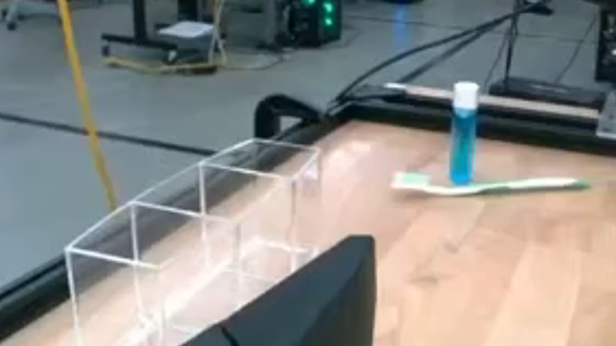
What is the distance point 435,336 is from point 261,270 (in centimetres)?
13.7

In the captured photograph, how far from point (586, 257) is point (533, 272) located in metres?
0.049

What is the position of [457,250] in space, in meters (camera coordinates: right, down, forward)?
(0.110, 0.058, 0.517)

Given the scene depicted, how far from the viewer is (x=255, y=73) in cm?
426.9

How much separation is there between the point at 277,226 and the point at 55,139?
2.973 metres

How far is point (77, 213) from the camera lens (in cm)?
261.2

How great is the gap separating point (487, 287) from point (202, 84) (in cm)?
371.3

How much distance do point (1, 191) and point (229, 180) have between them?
240.7 centimetres

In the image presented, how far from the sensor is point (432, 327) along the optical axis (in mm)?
428

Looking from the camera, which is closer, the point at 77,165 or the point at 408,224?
the point at 408,224

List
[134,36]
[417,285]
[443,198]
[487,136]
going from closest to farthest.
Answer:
[417,285]
[443,198]
[487,136]
[134,36]

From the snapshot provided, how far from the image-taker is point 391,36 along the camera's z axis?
5.004 meters

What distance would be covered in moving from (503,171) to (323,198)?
0.180 meters

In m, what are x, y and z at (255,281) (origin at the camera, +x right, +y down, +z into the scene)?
(-0.032, 0.071, 0.487)

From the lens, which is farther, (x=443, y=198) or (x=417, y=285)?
(x=443, y=198)

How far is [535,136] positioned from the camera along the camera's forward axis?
72.7 centimetres

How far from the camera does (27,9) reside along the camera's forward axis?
5.486 m

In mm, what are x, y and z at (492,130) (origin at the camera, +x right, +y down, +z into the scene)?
(200, -46, 753)

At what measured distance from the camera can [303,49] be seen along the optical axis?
485.7 cm

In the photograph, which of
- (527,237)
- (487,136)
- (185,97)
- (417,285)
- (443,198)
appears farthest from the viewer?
(185,97)

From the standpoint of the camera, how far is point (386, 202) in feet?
1.975

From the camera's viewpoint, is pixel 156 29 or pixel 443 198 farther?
pixel 156 29

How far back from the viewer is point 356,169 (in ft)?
2.211
